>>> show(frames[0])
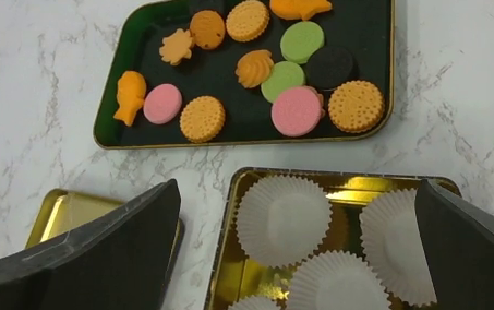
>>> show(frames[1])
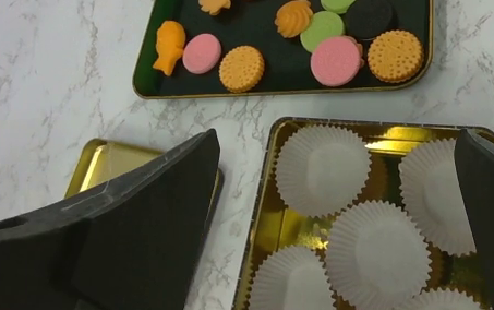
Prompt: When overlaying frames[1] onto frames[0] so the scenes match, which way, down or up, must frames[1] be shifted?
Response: down

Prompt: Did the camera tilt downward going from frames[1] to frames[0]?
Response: no

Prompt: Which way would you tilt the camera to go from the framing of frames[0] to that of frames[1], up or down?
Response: down

